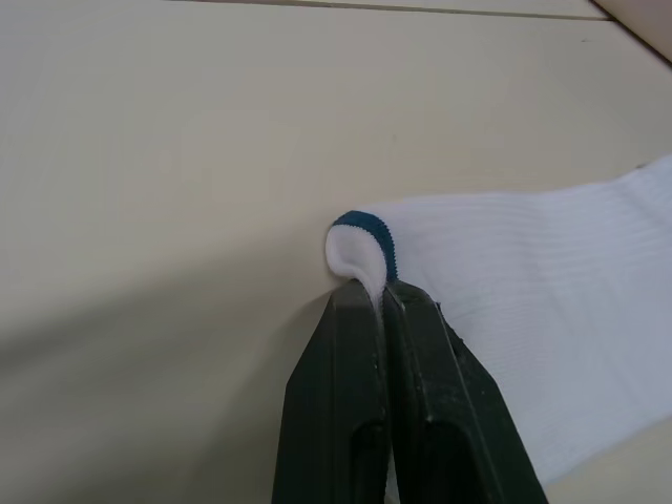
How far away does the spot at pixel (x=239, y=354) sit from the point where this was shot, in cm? 8.9 cm
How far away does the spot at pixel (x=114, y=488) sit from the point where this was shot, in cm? 7.2 cm
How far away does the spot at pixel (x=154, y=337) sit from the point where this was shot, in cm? 8.7 cm
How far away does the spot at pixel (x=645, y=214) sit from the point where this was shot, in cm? 15.4 cm
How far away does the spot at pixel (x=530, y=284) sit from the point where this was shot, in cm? 11.7 cm
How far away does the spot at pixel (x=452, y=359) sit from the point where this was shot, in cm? 6.7 cm
